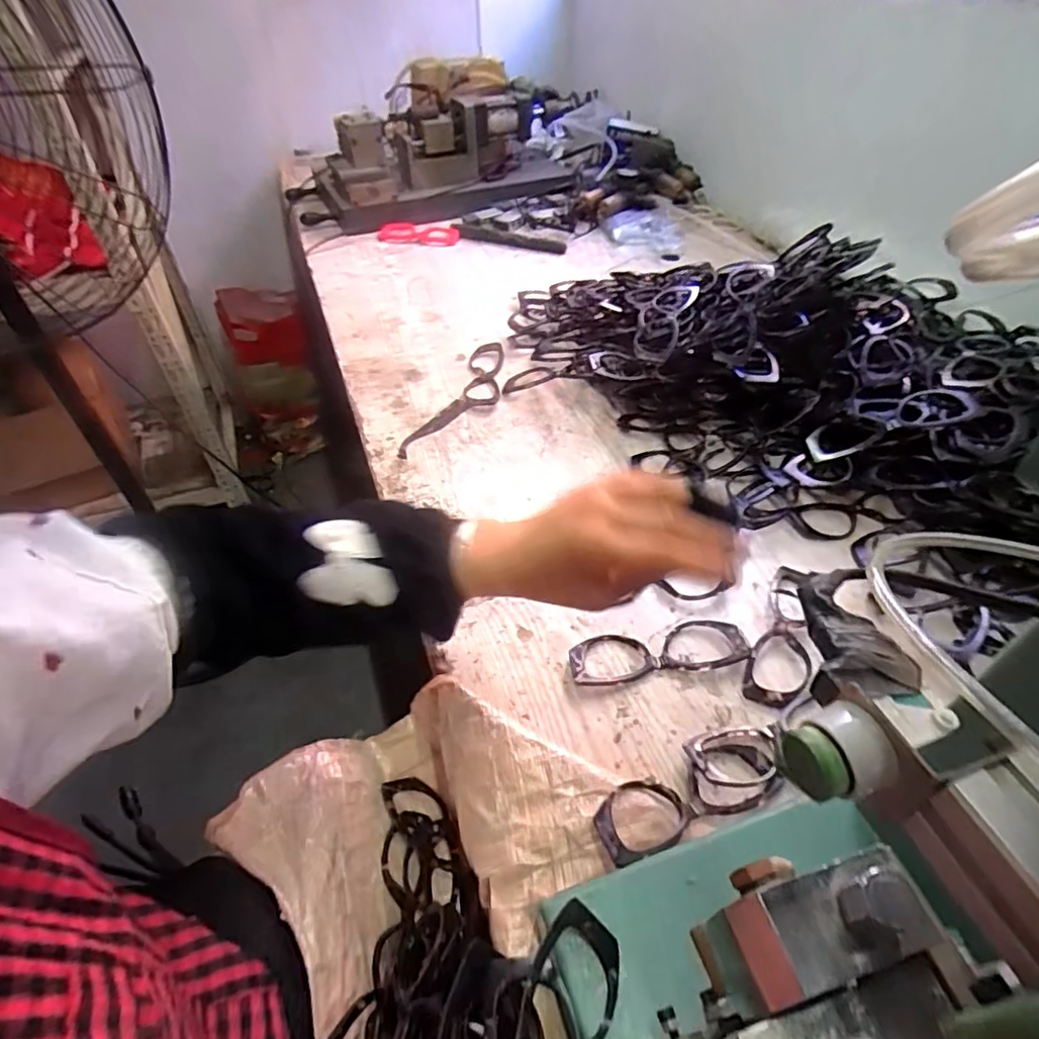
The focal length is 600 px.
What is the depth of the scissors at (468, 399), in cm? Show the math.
Edges: (496, 342), (403, 460)
Actual size across the view ≈ 19.7 cm
Size in pixels = √((496 - 403)² + (460 - 342)²) = 150 px
Depth = focal length × actual size / size in pixels = 600 × 19.7 / 150 = 78.8 cm
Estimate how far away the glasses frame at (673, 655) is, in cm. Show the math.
Edges: (568, 667), (745, 638)
Actual size across the view ≈ 15.3 cm
Size in pixels = √((745 - 568)² + (667 - 638)²) = 179 px
Depth = focal length × actual size / size in pixels = 600 × 15.3 / 179 = 51.3 cm
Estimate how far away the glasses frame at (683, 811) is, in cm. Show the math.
Edges: (596, 835), (777, 748)
Actual size across the view ≈ 13.8 cm
Size in pixels = √((777 - 596)² + (835 - 748)²) = 201 px
Depth = focal length × actual size / size in pixels = 600 × 13.8 / 201 = 41.2 cm
